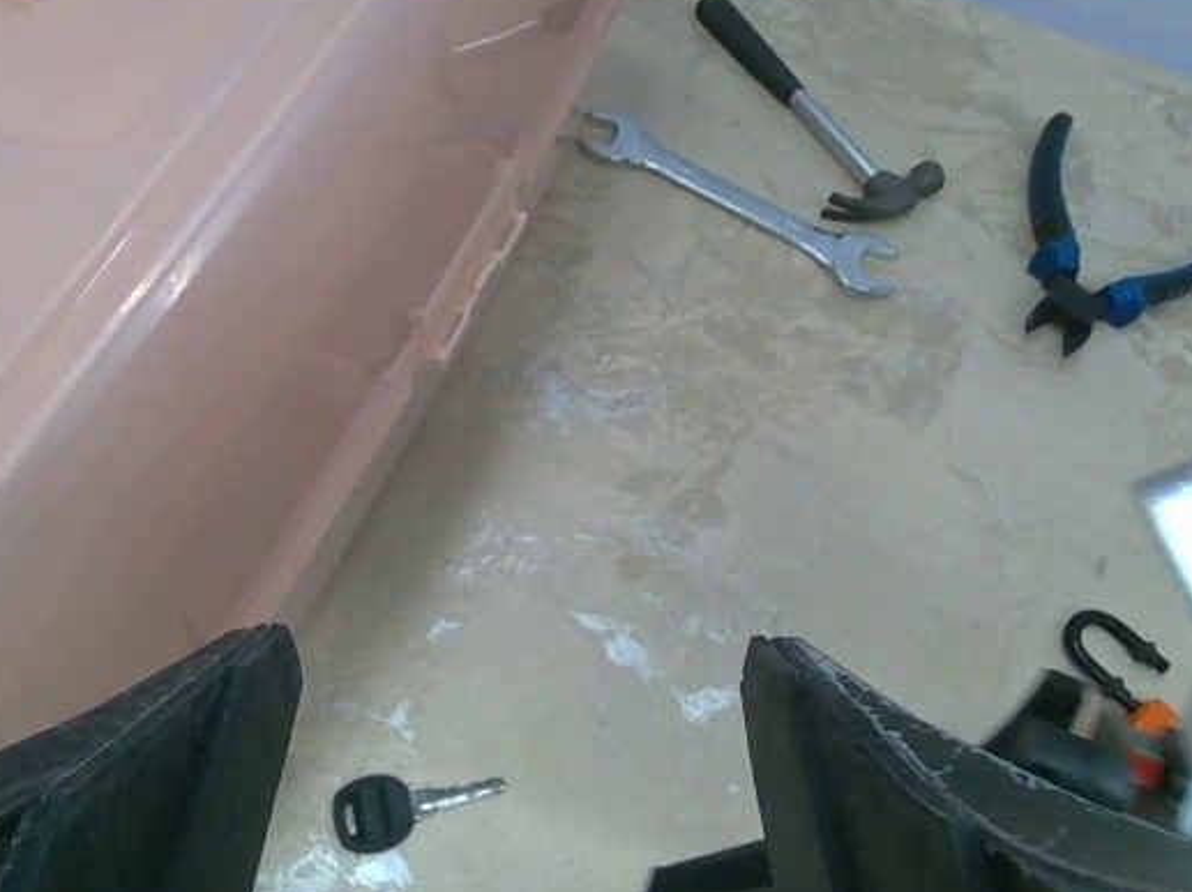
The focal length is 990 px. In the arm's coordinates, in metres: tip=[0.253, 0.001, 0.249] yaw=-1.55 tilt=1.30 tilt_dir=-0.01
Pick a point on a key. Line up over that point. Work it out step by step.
Key: at (381, 805)
Spot straight below the gripper: (485, 843)
Gap right in the picture: about -0.039 m
Gap up in the picture: about 0.012 m
Picture right, in the arm's axes = (cos(yaw), sin(yaw)) = (cos(-1.55), sin(-1.55)) = (0.021, -1.000)
Picture up, in the arm's axes = (-sin(yaw), cos(yaw)) = (1.000, 0.021)
Move = gap right * picture right + gap up * picture up = -0.039 * (0.021, -1.000) + 0.012 * (1.000, 0.021) = (0.011, 0.039) m
Goal = tip + move = (0.253, 0.001) + (0.011, 0.039) = (0.264, 0.040) m
Length of the move = sqrt(0.011^2 + 0.039^2) = 0.041 m
Lined up before moving (within 0.02 m)? 0.041 >= 0.02, so no
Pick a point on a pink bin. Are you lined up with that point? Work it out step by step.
Pink bin: at (56, 194)
Spot straight below the gripper: (485, 843)
Gap right in the picture: about -0.097 m
Gap up in the picture: about 0.102 m
Picture right, in the arm's axes = (cos(yaw), sin(yaw)) = (cos(-1.55), sin(-1.55)) = (0.021, -1.000)
Picture up, in the arm's axes = (-sin(yaw), cos(yaw)) = (1.000, 0.021)
Move = gap right * picture right + gap up * picture up = -0.097 * (0.021, -1.000) + 0.102 * (1.000, 0.021) = (0.100, 0.099) m
Goal = tip + move = (0.253, 0.001) + (0.100, 0.099) = (0.353, 0.100) m
Length of the move = sqrt(0.100^2 + 0.099^2) = 0.141 m
Lined up (within 0.02 m)? 0.141 >= 0.02, so no
